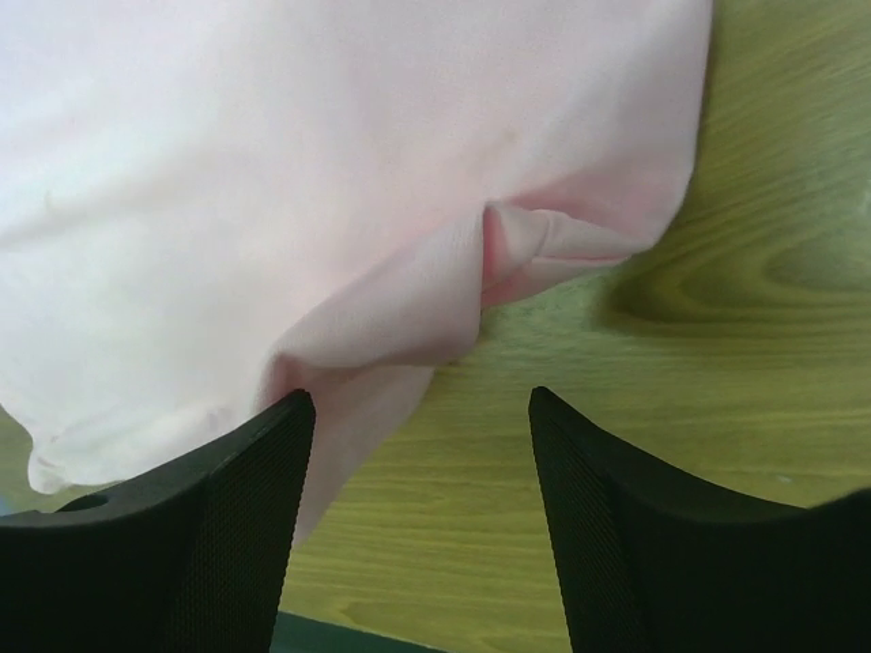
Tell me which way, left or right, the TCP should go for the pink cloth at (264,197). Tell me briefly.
Pretty sure it's left.
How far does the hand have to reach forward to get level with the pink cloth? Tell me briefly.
About 87 mm along the axis.
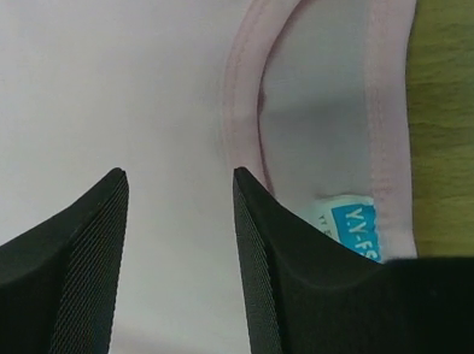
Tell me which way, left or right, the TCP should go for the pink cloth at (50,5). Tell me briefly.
Pretty sure it's left.
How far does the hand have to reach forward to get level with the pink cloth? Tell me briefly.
About 82 mm along the axis.
